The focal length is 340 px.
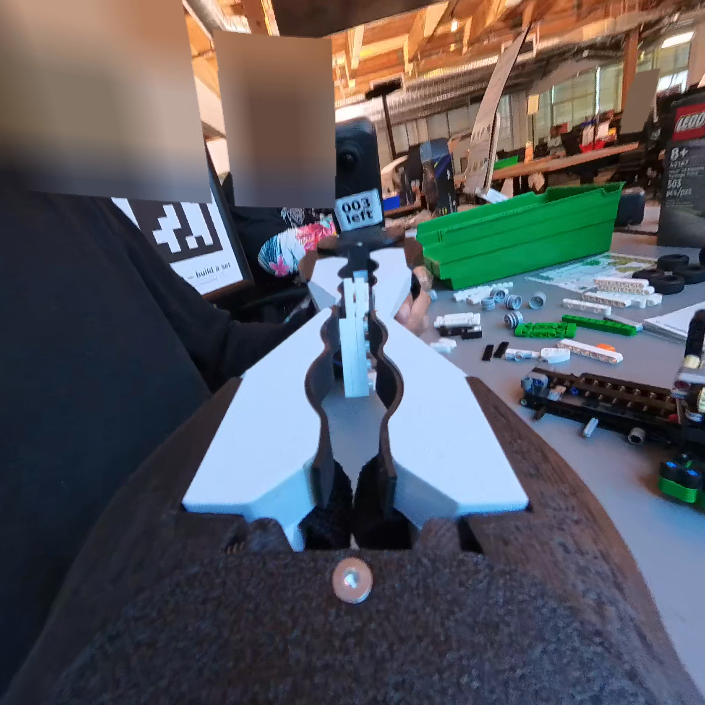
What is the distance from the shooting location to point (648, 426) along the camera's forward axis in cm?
21.2

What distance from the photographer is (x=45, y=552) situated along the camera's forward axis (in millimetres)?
188

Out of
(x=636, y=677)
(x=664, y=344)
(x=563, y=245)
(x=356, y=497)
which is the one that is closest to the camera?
(x=636, y=677)

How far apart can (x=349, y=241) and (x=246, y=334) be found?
213 millimetres

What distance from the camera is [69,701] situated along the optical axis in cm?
4.1

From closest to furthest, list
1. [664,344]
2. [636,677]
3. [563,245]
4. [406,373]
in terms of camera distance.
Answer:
[636,677] → [406,373] → [664,344] → [563,245]

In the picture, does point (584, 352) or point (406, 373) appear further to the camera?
point (584, 352)

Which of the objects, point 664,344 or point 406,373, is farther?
point 664,344

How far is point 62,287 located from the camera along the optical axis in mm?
239

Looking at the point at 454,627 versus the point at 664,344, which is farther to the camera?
the point at 664,344

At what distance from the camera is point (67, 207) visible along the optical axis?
10.29 inches

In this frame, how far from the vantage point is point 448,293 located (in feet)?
1.875

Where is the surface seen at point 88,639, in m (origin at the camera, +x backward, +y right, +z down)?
(-0.048, -0.037, 0.040)

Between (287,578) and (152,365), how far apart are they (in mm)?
286

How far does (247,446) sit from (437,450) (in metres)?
0.042

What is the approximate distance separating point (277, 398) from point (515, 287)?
519 millimetres

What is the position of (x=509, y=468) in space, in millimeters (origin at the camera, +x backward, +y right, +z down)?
(-70, 33, 24)

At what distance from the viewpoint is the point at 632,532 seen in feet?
0.553

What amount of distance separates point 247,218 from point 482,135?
0.876 m

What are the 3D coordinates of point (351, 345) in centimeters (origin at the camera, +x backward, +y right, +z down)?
(-15.0, 0.0, -0.3)

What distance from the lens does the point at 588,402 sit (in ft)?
0.798

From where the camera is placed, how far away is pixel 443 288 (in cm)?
59.8

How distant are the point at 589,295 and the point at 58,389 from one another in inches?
20.52
